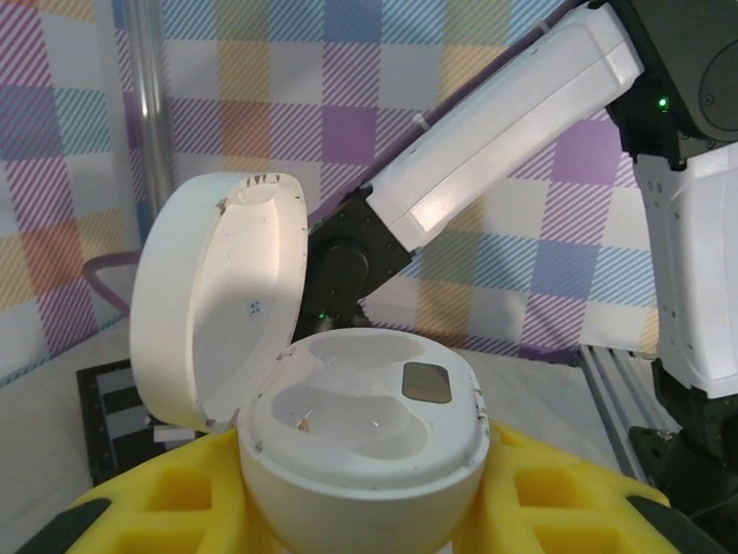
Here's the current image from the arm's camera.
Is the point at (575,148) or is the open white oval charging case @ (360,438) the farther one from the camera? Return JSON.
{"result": "point at (575,148)"}

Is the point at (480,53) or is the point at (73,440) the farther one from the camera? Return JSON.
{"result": "point at (480,53)"}

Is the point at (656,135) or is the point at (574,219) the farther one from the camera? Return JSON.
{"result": "point at (574,219)"}

